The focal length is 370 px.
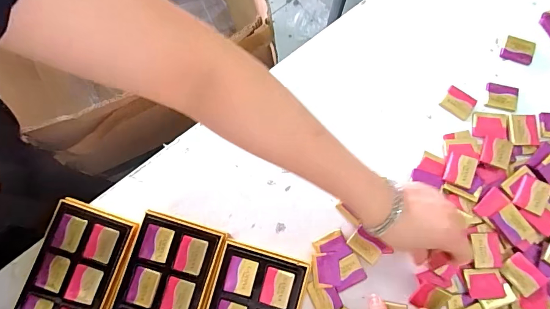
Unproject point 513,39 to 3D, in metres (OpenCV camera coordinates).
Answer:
(0.322, -0.155, 0.495)

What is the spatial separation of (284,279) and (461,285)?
8.25 inches

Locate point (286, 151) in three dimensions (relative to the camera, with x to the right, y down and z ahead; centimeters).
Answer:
(1.0, -0.2, 33.1)

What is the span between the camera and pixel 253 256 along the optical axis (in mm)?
426

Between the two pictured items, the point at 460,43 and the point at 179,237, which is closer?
the point at 179,237

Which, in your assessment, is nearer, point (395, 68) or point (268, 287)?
point (268, 287)

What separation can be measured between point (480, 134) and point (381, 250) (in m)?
0.198

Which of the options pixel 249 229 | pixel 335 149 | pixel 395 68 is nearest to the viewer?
pixel 335 149

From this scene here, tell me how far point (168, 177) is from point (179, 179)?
14 mm

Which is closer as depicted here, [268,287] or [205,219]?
[268,287]

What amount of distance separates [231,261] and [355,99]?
268mm

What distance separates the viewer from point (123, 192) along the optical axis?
0.480 meters

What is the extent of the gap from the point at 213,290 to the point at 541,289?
365mm

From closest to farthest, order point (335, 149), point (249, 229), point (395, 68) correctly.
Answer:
1. point (335, 149)
2. point (249, 229)
3. point (395, 68)

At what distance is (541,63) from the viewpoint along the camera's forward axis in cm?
49.1

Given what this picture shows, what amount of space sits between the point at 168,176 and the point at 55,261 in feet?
0.534

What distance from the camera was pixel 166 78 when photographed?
255 mm

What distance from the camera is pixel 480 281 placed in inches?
16.62

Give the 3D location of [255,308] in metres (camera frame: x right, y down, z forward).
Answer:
(-0.022, 0.173, 0.413)

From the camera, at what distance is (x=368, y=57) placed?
50.6cm

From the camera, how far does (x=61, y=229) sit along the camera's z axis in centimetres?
44.3

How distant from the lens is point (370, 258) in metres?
0.436

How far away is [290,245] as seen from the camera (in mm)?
452
